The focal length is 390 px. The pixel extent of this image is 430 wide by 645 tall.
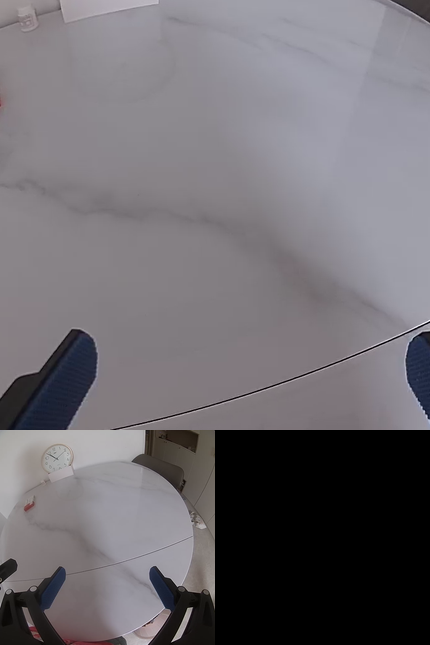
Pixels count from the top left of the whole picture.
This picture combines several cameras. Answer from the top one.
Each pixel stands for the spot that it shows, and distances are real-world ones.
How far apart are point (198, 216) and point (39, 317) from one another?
0.191 m

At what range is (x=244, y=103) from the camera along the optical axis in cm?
50.1

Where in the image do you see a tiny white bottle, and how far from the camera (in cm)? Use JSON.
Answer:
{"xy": [26, 18], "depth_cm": 62.5}

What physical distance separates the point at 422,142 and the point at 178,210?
34.5cm

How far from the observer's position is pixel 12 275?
1.177 ft

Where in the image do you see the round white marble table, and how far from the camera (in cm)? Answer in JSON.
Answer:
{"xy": [195, 202], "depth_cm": 40.9}

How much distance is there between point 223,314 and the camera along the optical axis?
1.115ft

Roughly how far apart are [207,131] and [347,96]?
8.56 inches

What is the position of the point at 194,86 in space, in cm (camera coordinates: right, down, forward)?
(-3.2, -18.1, 52.2)

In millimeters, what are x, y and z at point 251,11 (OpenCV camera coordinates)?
(61, -389, 660)

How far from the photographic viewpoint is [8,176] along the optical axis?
43.3 centimetres

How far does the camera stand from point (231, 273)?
0.363 meters

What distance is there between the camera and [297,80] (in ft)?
1.755

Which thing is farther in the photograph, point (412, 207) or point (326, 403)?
point (412, 207)

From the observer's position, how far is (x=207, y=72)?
540 millimetres

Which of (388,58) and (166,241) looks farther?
(388,58)

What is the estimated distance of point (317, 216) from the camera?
1.311 ft

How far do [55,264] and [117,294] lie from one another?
7.6 centimetres

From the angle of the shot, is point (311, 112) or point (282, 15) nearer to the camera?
point (311, 112)
